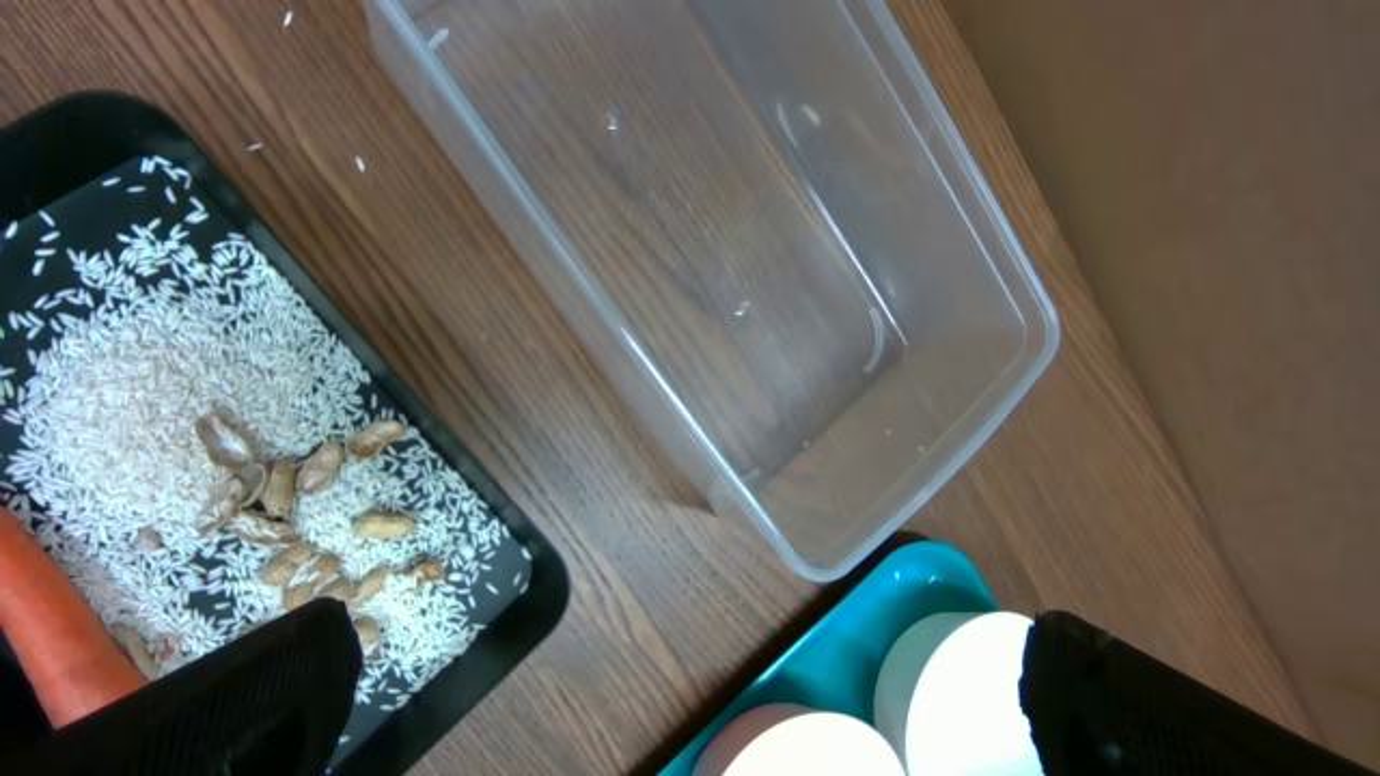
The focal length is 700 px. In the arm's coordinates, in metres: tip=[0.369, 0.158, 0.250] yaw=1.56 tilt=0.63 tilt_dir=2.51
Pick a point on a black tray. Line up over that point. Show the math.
Black tray: at (93, 130)
Going straight down, the gripper lands at: (477, 481)
Offset right in the picture ≈ -0.144 m
Offset up in the picture ≈ 0.134 m
Picture right, in the arm's axes = (cos(yaw), sin(yaw)) = (cos(1.56), sin(1.56)) = (0.011, 1.000)
Picture up, in the arm's axes = (-sin(yaw), cos(yaw)) = (-1.000, 0.011)
Move = offset right * picture right + offset up * picture up = -0.144 * (0.011, 1.000) + 0.134 * (-1.000, 0.011) = (-0.136, -0.143) m
New position = tip + move = (0.369, 0.158) + (-0.136, -0.143) = (0.233, 0.015) m
Length of the move = sqrt((-0.136)^2 + (-0.143)^2) = 0.197 m
Lined up before the move (within 0.02 m)? 0.197 >= 0.02, so no
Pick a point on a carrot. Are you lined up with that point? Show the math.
Carrot: at (83, 675)
Going straight down, the gripper lands at: (477, 481)
Offset right in the picture ≈ -0.138 m
Offset up in the picture ≈ -0.065 m
Picture right, in the arm's axes = (cos(yaw), sin(yaw)) = (cos(1.56), sin(1.56)) = (0.011, 1.000)
Picture up, in the arm's axes = (-sin(yaw), cos(yaw)) = (-1.000, 0.011)
Move = offset right * picture right + offset up * picture up = -0.138 * (0.011, 1.000) + (-0.065) * (-1.000, 0.011) = (0.063, -0.139) m
New position = tip + move = (0.369, 0.158) + (0.063, -0.139) = (0.432, 0.019) m
Length of the move = sqrt(0.063^2 + (-0.139)^2) = 0.153 m
Lined up (within 0.02 m)? 0.153 >= 0.02, so no
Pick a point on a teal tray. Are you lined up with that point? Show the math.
Teal tray: at (921, 583)
Going straight down, the gripper lands at: (477, 481)
Offset right in the picture ≈ 0.259 m
Offset up in the picture ≈ -0.066 m
Picture right, in the arm's axes = (cos(yaw), sin(yaw)) = (cos(1.56), sin(1.56)) = (0.011, 1.000)
Picture up, in the arm's axes = (-sin(yaw), cos(yaw)) = (-1.000, 0.011)
Move = offset right * picture right + offset up * picture up = 0.259 * (0.011, 1.000) + (-0.066) * (-1.000, 0.011) = (0.069, 0.258) m
New position = tip + move = (0.369, 0.158) + (0.069, 0.258) = (0.438, 0.416) m
Length of the move = sqrt(0.069^2 + 0.258^2) = 0.267 m
Lined up (within 0.02 m)? 0.267 >= 0.02, so no
